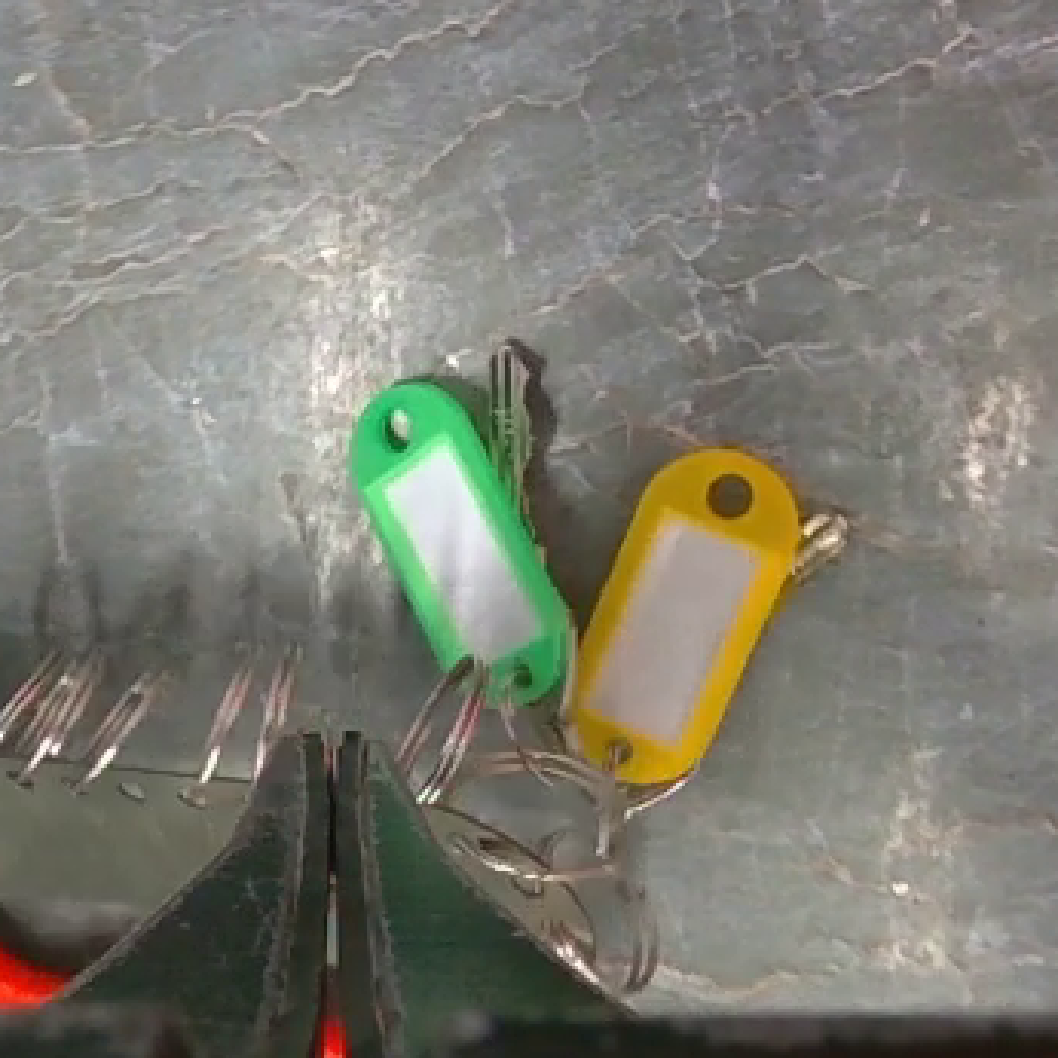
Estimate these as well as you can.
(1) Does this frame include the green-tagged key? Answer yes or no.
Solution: yes
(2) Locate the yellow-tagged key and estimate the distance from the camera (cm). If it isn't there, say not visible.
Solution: column 683, row 613, 18.0cm
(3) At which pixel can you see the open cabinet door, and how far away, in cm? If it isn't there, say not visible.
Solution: not visible
